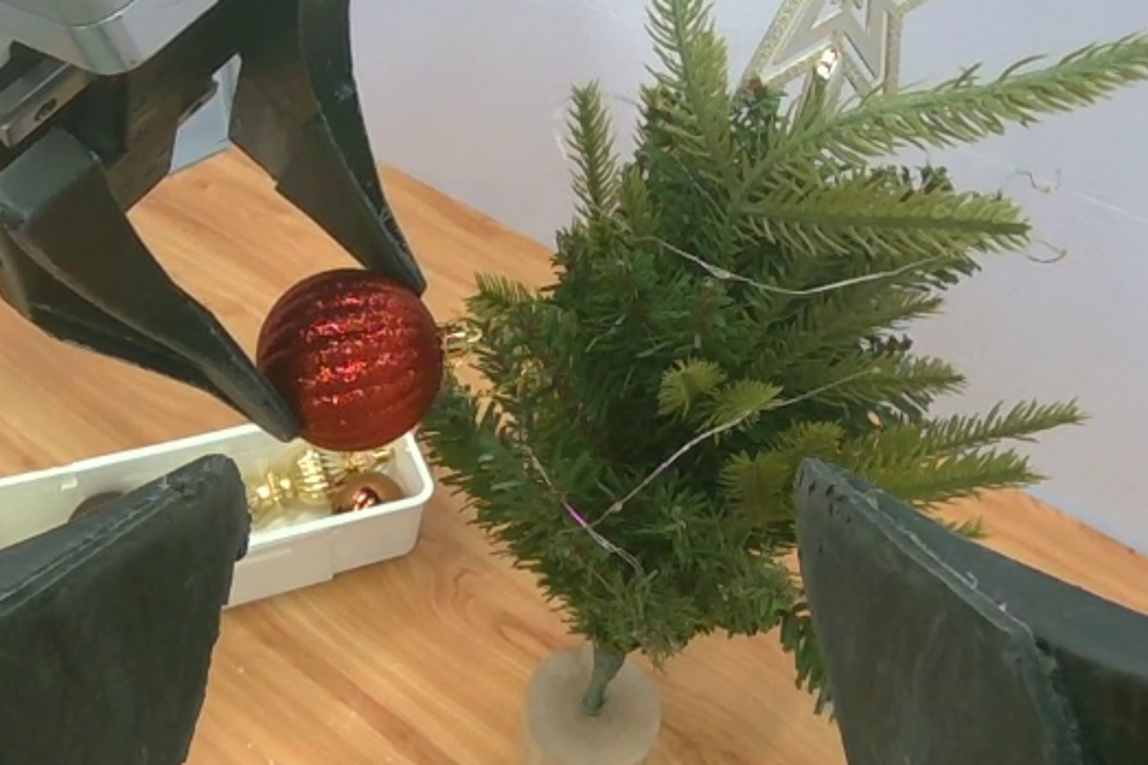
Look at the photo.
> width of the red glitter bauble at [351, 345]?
That'd be about 4.9 cm.
